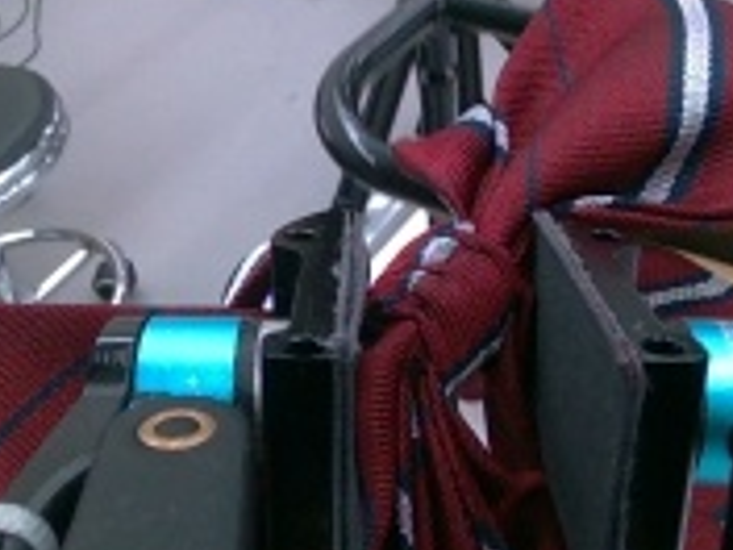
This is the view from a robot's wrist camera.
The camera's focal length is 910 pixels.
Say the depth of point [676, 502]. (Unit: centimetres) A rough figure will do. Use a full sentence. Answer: From the lens, point [676, 502] is about 8 cm away.
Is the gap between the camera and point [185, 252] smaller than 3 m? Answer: Yes.
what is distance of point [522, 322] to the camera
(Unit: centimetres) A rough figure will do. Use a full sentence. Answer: The depth of point [522, 322] is 10 cm.
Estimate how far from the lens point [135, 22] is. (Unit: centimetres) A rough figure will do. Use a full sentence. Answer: The distance from the camera to point [135, 22] is 203 cm.
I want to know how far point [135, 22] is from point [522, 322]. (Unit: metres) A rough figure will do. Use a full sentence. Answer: Point [522, 322] lies at a distance from point [135, 22] of about 2.09 m.
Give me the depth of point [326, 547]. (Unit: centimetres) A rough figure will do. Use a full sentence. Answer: From the viewpoint of this photo, point [326, 547] is 8 cm away.
